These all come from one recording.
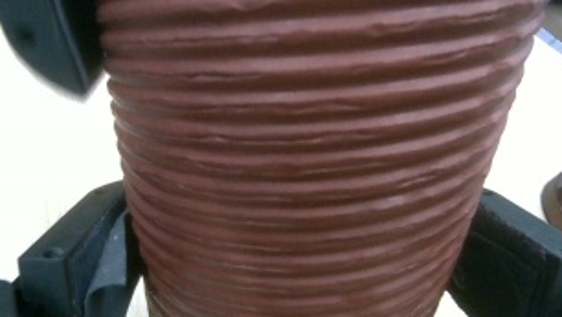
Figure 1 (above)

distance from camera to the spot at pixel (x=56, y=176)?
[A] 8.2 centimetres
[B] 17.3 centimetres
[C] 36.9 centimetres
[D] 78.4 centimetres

B

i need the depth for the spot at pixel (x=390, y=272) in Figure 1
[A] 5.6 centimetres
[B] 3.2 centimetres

A

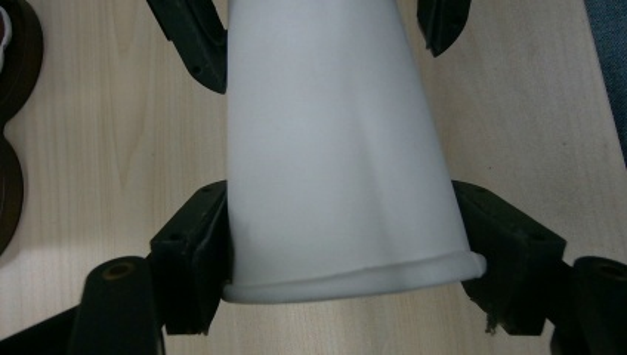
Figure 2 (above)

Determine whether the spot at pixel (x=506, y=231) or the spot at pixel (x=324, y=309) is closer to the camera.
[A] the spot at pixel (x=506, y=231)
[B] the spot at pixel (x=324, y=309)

A

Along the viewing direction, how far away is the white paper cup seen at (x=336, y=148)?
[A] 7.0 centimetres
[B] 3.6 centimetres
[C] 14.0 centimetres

A

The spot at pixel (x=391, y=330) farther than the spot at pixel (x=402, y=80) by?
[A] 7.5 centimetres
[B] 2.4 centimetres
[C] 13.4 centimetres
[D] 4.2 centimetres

A

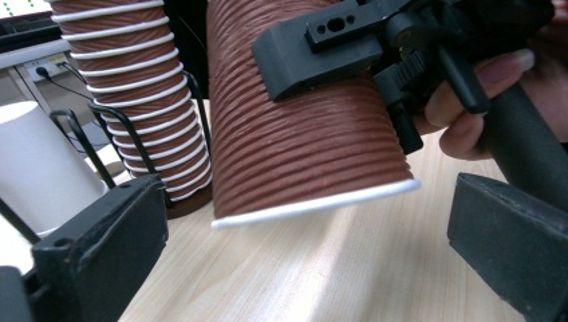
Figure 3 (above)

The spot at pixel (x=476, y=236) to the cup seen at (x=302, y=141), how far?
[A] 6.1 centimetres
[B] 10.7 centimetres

A

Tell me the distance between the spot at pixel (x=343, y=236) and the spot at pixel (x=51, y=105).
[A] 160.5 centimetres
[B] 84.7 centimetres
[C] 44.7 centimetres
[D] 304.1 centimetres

A

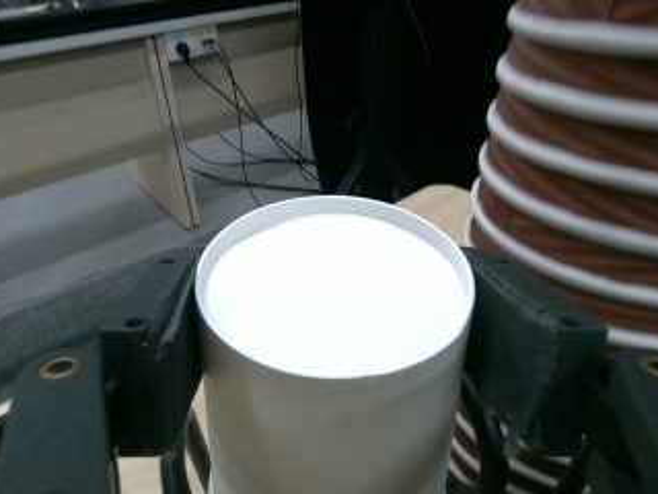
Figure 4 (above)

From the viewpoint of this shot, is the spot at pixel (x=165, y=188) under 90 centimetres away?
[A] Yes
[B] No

B

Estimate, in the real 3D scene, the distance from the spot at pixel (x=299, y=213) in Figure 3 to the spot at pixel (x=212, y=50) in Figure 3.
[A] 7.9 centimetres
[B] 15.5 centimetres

A

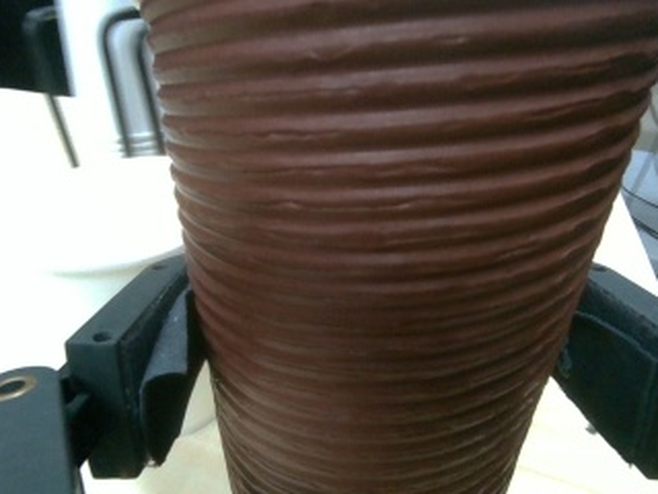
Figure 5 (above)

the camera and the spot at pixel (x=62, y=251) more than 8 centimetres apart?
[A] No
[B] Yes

B

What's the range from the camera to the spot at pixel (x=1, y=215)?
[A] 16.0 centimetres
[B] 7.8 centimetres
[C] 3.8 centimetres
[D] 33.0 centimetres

D

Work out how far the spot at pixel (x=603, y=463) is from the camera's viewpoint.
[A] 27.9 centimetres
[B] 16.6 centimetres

B

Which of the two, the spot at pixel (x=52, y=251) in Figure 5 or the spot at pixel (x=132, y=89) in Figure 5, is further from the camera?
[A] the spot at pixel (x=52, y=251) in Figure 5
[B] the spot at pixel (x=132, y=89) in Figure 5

B

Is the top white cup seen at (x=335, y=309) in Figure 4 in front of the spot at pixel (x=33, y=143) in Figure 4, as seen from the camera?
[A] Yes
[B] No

A

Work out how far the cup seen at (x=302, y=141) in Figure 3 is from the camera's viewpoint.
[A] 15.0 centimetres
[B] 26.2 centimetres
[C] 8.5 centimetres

C

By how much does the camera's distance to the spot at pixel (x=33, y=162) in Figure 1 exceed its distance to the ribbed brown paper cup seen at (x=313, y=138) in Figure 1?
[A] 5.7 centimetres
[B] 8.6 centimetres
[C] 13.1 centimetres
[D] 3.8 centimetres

C

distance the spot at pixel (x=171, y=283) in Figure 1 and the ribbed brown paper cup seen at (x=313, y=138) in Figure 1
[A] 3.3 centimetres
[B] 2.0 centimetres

A

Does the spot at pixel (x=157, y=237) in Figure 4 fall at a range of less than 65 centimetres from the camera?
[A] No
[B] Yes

A

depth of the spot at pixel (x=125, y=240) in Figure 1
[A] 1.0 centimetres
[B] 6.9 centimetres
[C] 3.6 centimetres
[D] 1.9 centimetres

B

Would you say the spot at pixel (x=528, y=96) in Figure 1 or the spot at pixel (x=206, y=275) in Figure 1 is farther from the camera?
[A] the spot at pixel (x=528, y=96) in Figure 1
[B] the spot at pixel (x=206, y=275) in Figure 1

A

